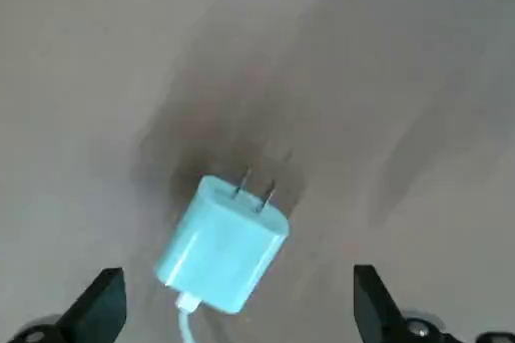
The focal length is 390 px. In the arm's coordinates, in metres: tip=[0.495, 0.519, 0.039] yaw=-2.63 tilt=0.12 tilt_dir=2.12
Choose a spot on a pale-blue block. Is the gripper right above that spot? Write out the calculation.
Pale-blue block: at (225, 244)
Spot straight below the gripper: (243, 262)
Offset right in the image ~ -0.008 m
Offset up in the image ~ 0.009 m
Image right, in the arm's axes = (cos(yaw), sin(yaw)) = (cos(-2.63), sin(-2.63)) = (-0.872, -0.490)
Image up, in the arm's axes = (-sin(yaw), cos(yaw)) = (0.490, -0.872)
Move = offset right * image right + offset up * image up = -0.008 * (-0.872, -0.490) + 0.009 * (0.490, -0.872) = (0.011, -0.004) m
Goal = tip + move = (0.495, 0.519) + (0.011, -0.004) = (0.506, 0.515) m
Distance to move = sqrt(0.011**2 + (-0.004)**2) = 0.012 m
Lined up (within 0.02 m)? 0.012 < 0.02, so yes
